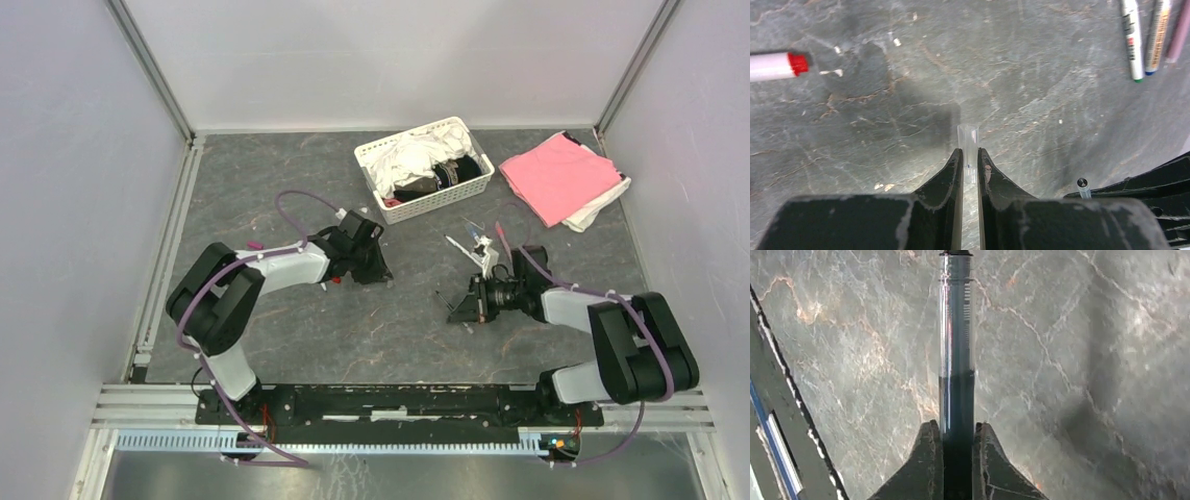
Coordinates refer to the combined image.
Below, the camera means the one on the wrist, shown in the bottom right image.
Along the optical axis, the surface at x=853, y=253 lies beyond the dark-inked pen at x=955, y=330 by 5 in.
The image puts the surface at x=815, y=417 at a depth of 11 in.
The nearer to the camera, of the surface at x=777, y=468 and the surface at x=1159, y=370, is the surface at x=1159, y=370.
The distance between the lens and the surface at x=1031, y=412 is 6 in.
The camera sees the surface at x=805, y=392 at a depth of 12 in.
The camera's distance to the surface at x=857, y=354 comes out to 9 in.
